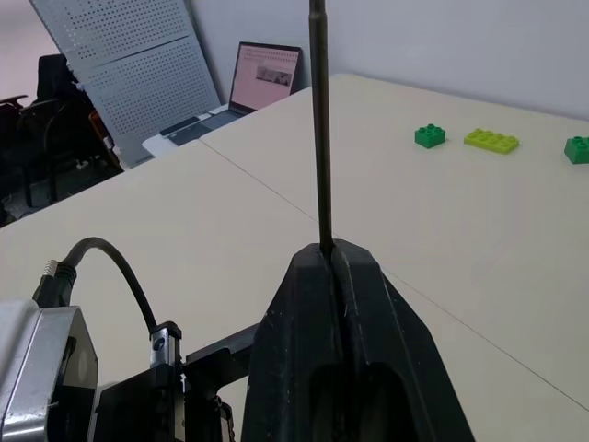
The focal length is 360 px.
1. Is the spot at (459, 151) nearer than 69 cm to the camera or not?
Yes
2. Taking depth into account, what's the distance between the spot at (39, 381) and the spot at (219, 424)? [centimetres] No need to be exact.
Around 9 cm
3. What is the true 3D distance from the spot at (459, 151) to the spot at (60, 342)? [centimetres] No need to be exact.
Around 53 cm
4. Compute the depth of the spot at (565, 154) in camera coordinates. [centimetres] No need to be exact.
Around 46 cm
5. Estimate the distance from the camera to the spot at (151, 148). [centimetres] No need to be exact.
Around 118 cm
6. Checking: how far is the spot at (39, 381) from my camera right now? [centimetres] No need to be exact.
Around 9 cm
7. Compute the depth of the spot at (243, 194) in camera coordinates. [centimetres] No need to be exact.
Around 55 cm
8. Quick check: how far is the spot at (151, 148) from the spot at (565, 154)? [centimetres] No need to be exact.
Around 109 cm
